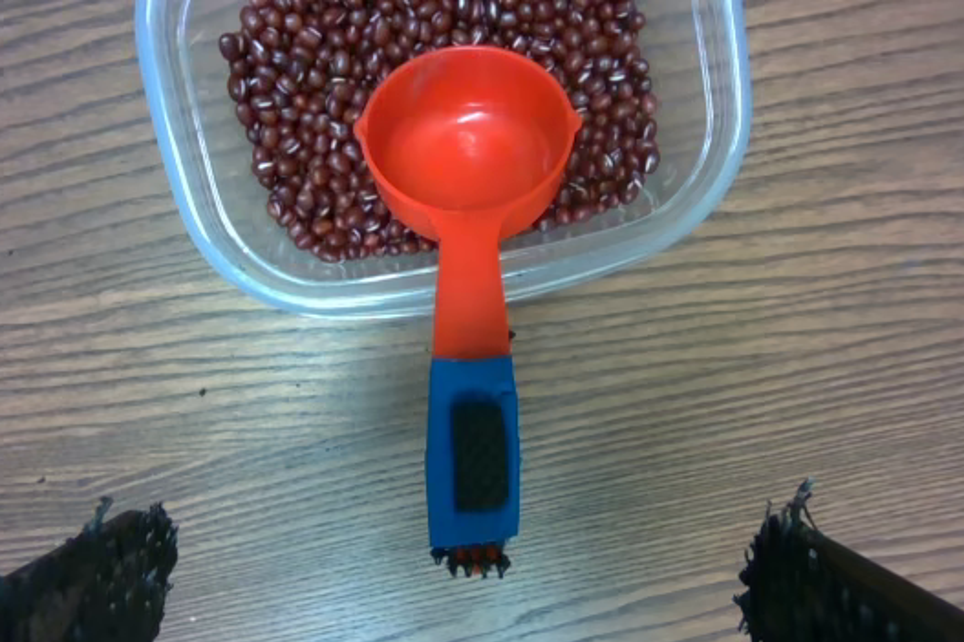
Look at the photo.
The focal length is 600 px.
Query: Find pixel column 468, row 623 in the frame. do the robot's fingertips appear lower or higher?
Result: higher
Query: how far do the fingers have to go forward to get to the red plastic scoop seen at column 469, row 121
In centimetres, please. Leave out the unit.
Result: 14.3
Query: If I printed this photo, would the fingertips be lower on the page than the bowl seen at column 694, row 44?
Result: yes
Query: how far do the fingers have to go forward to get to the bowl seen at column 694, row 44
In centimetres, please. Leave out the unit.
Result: 11.7
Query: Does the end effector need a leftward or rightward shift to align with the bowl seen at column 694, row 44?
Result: right
